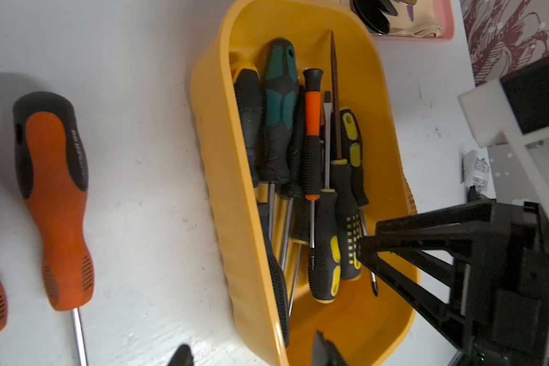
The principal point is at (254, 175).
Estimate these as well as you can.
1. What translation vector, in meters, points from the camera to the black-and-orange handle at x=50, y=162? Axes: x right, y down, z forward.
[-0.094, -0.005, 0.149]
